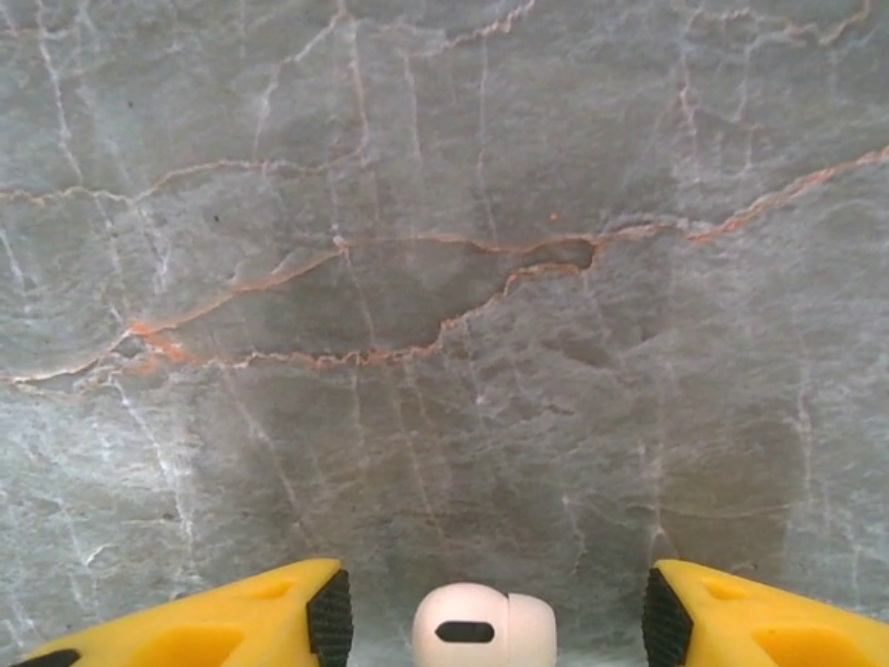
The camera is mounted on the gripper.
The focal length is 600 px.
TCP aim correction toward the small white stemmed earbud (inches; use signs: + is right and down):
[-0.1, 0.0]
